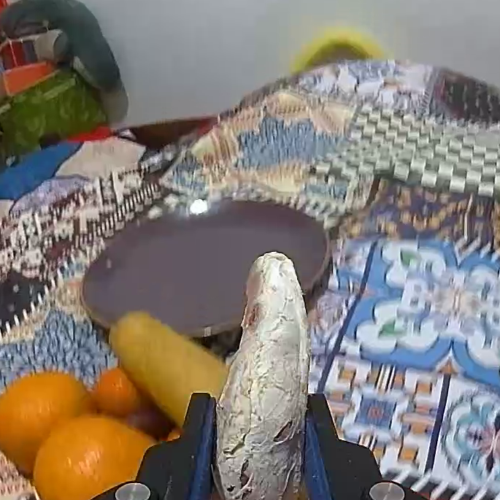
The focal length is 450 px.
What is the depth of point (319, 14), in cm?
125.4
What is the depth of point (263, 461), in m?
0.100
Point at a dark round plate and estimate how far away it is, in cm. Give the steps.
Position in the image: (182, 268)
Opposite edges: (87, 308), (322, 227)
Apparent size = sqrt((322 - 87)^2 + (308 - 227)^2) = 249 px
Actual size ≈ 19.1 cm
Distance from the camera = focal length * actual size / apparent size = 450 * 19.1 / 249 = 34.5 cm
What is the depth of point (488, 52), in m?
1.144
